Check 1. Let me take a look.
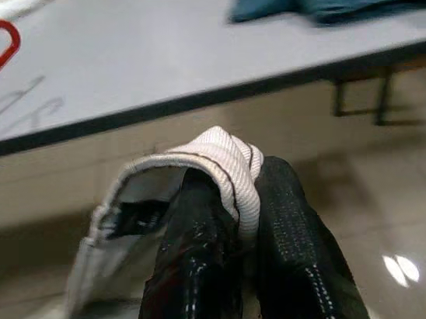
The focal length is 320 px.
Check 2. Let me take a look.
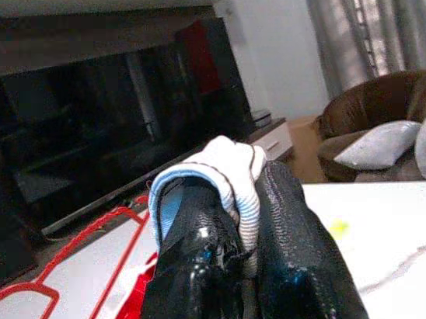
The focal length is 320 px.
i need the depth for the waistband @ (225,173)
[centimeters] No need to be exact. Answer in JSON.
{"estimate_cm": 8}
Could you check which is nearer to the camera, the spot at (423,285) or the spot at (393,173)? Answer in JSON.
{"estimate": "spot at (423,285)"}
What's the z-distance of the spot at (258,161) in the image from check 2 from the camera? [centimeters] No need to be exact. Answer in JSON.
{"estimate_cm": 9}
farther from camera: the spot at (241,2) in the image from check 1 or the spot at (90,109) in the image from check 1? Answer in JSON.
{"estimate": "spot at (241,2) in the image from check 1"}
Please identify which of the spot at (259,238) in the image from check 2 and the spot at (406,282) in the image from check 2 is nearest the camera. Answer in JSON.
{"estimate": "spot at (259,238) in the image from check 2"}
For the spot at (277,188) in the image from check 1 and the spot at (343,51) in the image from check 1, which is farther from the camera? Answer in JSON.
{"estimate": "spot at (343,51) in the image from check 1"}
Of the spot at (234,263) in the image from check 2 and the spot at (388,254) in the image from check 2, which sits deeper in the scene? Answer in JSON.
{"estimate": "spot at (388,254) in the image from check 2"}
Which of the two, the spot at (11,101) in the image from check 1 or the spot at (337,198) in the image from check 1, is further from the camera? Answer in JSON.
{"estimate": "spot at (337,198) in the image from check 1"}
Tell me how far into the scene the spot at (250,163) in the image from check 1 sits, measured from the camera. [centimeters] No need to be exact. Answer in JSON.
{"estimate_cm": 8}
